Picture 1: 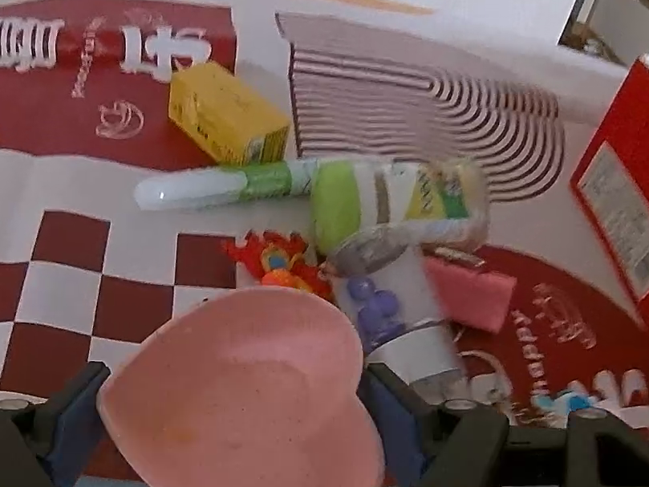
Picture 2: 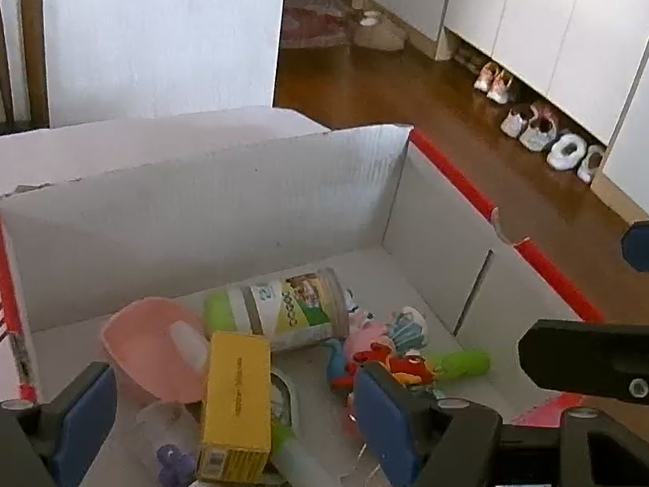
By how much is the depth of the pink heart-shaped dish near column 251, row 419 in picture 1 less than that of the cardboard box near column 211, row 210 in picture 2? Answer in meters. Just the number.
0.244
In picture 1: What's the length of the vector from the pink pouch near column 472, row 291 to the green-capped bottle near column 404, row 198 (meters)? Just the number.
0.051
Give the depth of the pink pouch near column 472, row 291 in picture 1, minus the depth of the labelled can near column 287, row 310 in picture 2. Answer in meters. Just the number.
-0.091
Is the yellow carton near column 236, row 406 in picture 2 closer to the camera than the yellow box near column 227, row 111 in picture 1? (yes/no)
yes
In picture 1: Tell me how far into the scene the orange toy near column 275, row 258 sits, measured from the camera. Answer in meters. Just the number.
0.263
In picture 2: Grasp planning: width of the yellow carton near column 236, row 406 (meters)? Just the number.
0.031
